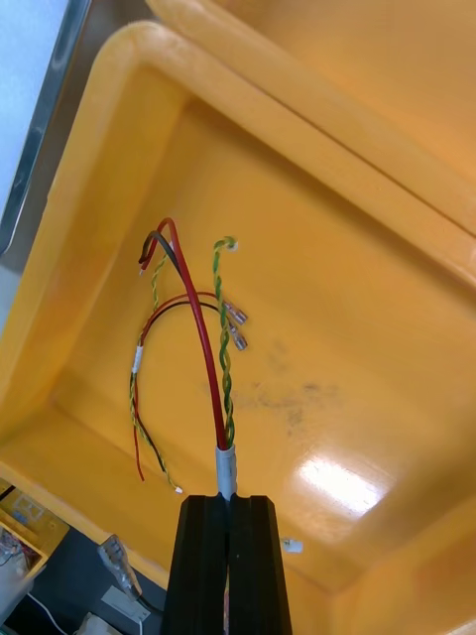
depth at the spot at pixel x=152, y=69 (centimeters): 16.2
camera-to-spot at pixel x=64, y=384 distance (centimeters): 32.1
Euclidean distance the spot at pixel x=64, y=384 to the spot at pixel x=22, y=538 (centimeters): 160.7
extra depth of the spot at pixel x=420, y=387 over the spot at pixel x=408, y=143 (centimeters): 10.0
straight-line distance the spot at pixel x=408, y=143 to the spot at pixel x=152, y=69 (centimeters): 10.8
the spot at pixel x=22, y=538 z distance from camera (centimeters): 152.5
